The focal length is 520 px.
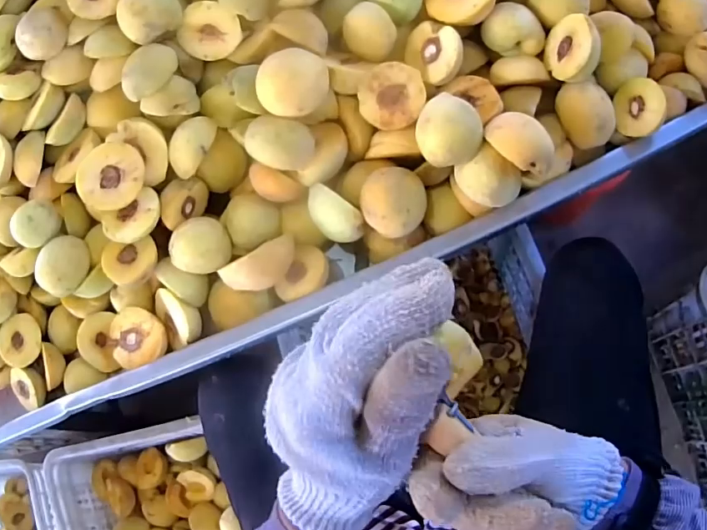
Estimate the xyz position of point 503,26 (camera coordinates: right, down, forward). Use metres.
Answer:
(0.156, -0.238, 0.464)

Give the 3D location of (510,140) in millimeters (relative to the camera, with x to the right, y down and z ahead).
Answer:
(140, -108, 432)

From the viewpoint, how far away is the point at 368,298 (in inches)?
9.32

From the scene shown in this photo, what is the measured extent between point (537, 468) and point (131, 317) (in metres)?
0.455

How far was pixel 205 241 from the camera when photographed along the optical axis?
0.508m

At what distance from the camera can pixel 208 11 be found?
481 mm

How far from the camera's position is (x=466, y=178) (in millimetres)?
464

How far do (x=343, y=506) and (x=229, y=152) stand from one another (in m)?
0.411

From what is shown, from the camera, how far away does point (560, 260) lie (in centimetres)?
50.3

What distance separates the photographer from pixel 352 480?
8.91 inches

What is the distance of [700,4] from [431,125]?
375mm

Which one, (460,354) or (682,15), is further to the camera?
(682,15)

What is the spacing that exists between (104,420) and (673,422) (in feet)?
3.458

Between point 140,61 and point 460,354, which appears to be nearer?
point 460,354

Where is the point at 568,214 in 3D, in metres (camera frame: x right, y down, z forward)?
(0.408, -0.093, 0.910)

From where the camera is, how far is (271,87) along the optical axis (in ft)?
1.521

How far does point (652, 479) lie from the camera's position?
0.272 metres

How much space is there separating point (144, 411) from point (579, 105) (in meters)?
0.970

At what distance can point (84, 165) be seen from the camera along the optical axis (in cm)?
47.1

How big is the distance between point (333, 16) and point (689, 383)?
30.39 inches
